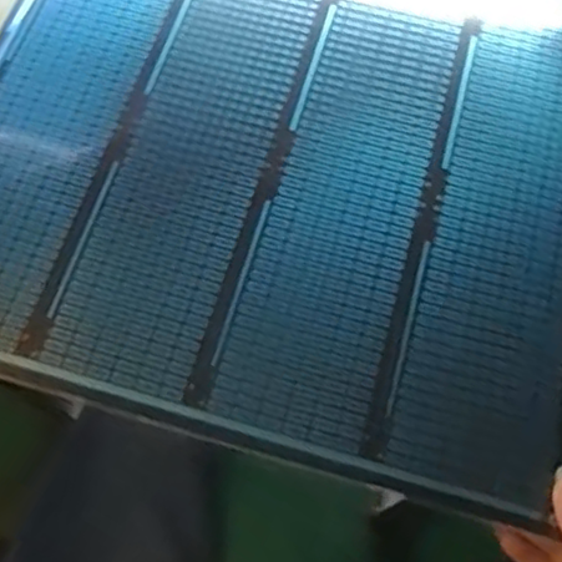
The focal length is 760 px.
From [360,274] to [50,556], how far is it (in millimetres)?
345

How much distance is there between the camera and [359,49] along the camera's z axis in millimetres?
529

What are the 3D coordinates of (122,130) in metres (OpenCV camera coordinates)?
(-0.106, -0.102, 0.507)

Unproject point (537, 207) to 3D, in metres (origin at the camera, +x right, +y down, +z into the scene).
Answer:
(0.164, -0.047, 0.483)

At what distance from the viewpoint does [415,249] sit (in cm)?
47.2

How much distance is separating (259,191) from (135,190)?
8.1cm

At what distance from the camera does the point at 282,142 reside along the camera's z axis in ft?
1.65

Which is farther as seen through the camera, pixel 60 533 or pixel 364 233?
pixel 60 533

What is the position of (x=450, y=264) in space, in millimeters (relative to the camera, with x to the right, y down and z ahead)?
(104, -11, 469)

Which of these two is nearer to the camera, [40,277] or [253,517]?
[40,277]

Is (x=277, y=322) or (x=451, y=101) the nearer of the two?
(x=277, y=322)

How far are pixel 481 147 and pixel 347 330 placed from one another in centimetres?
15.7

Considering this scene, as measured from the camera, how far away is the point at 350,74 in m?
0.52

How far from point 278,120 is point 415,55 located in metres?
0.11

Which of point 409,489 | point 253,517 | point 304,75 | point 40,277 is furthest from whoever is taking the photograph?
point 253,517

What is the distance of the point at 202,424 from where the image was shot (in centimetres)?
43.9

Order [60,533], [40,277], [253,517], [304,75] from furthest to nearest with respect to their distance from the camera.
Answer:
[253,517], [60,533], [304,75], [40,277]

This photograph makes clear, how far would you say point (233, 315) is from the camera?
1.506 ft

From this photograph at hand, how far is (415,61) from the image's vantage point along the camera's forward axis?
525mm

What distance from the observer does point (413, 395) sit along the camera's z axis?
44.0 centimetres

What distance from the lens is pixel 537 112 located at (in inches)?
19.98

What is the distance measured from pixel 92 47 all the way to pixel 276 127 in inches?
5.74

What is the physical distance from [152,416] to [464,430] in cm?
17.7
